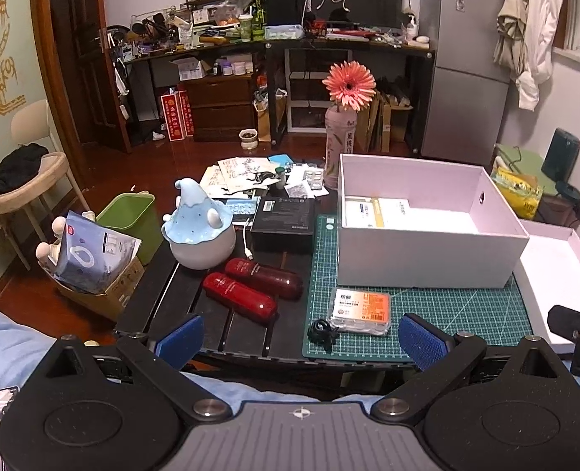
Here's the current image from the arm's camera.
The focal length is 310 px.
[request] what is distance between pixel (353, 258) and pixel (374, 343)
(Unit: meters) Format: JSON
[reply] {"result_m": 0.119}
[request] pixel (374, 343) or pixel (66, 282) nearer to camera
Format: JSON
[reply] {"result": "pixel (374, 343)"}
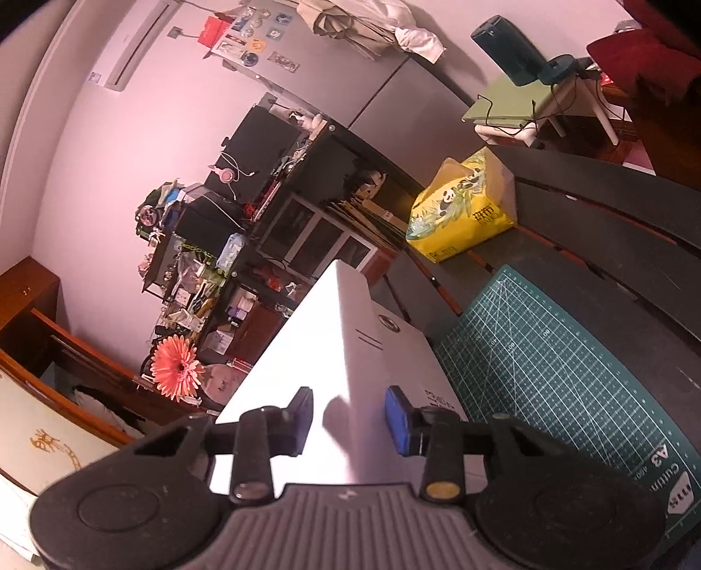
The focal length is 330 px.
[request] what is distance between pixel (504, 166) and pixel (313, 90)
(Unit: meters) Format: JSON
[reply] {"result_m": 1.262}
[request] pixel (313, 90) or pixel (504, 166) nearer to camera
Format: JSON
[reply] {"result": "pixel (504, 166)"}
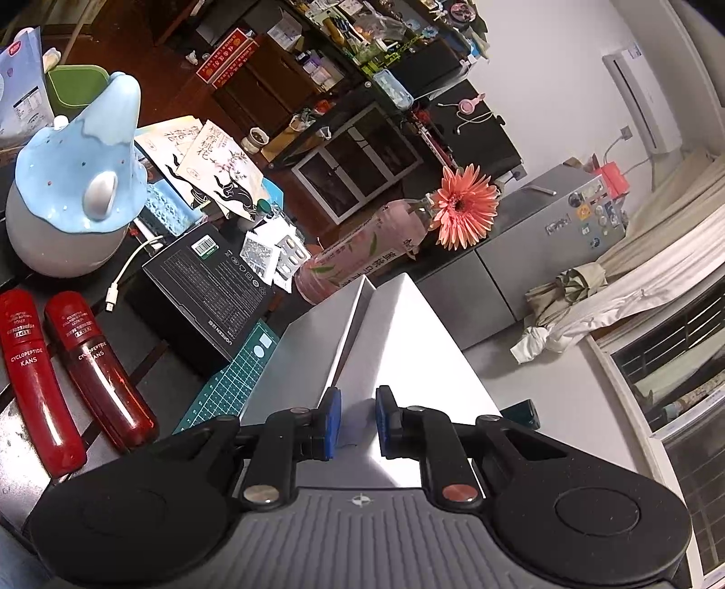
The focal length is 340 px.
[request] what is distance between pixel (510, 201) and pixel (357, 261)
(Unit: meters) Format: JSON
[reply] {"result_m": 1.726}
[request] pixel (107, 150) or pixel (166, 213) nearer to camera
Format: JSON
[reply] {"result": "pixel (107, 150)"}
